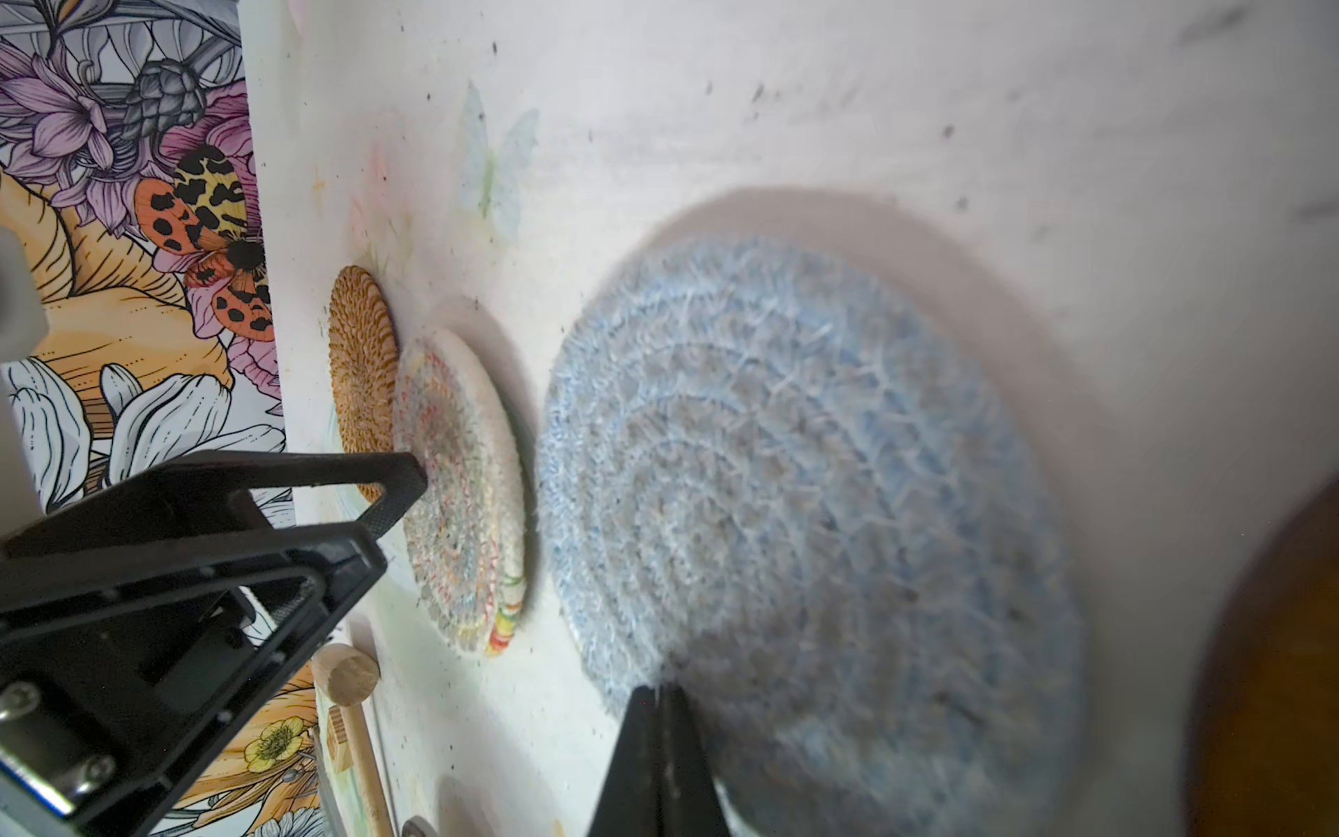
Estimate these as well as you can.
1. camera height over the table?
~6.8 centimetres
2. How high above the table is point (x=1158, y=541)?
~0.0 centimetres
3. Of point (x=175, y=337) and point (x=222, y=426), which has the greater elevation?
point (x=175, y=337)
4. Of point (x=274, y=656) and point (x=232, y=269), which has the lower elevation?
point (x=232, y=269)
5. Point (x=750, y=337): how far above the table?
~0.0 centimetres
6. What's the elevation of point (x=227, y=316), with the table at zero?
~2.4 centimetres
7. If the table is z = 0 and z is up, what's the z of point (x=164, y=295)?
~6.3 centimetres
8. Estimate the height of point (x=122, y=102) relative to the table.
~6.6 centimetres
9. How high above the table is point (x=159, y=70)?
~4.3 centimetres
